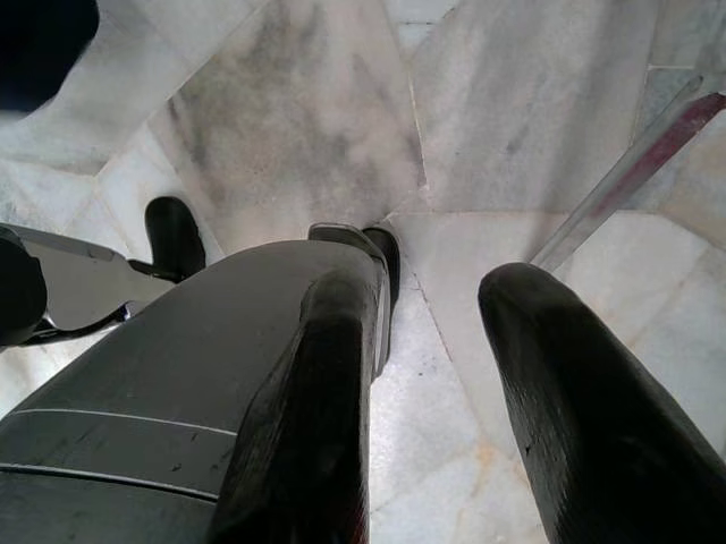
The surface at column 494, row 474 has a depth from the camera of 63.8 centimeters.
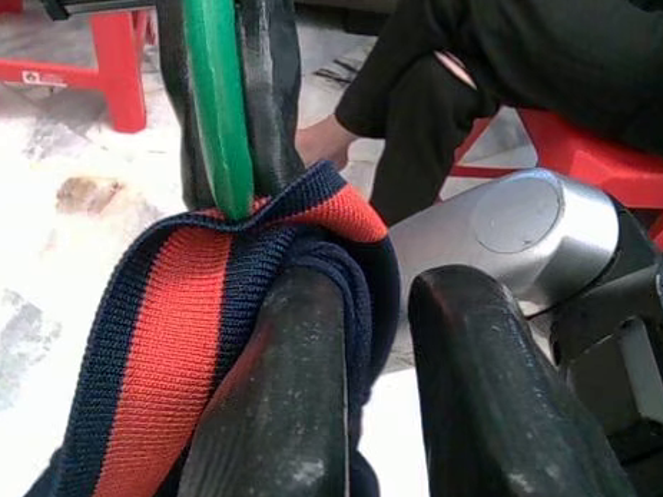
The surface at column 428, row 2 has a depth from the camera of 71.5 centimeters.
